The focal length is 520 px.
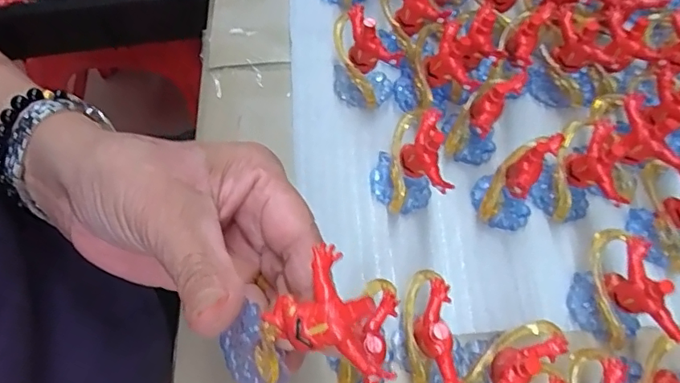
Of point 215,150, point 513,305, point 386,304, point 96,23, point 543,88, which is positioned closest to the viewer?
point 215,150

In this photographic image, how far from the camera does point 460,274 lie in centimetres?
28.0

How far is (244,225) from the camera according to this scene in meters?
0.213

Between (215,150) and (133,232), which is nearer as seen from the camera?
(133,232)

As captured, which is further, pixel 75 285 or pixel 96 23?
pixel 96 23

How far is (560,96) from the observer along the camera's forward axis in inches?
12.44

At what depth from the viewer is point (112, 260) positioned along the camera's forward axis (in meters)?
0.221

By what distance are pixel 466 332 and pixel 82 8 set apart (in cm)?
54.1

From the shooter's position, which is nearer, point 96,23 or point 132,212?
point 132,212

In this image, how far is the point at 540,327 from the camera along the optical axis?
248 millimetres

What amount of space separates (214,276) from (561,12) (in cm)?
24.7

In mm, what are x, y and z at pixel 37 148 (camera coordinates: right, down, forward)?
(-136, -19, 225)

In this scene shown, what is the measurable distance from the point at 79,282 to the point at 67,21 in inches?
15.99

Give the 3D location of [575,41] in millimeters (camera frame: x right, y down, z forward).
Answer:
(129, -82, 294)

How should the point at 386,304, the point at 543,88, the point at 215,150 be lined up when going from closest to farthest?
the point at 215,150 → the point at 386,304 → the point at 543,88

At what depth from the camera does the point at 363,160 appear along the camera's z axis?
301mm

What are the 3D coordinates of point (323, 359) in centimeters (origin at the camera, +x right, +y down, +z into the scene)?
(-0.8, 8.5, 25.9)

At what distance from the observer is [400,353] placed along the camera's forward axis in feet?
0.861

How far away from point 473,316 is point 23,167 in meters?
0.233

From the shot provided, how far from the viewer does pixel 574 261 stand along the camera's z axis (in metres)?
0.284

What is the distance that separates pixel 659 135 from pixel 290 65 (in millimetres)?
208

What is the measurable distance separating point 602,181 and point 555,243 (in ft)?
0.141

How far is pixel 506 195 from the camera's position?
0.950 feet
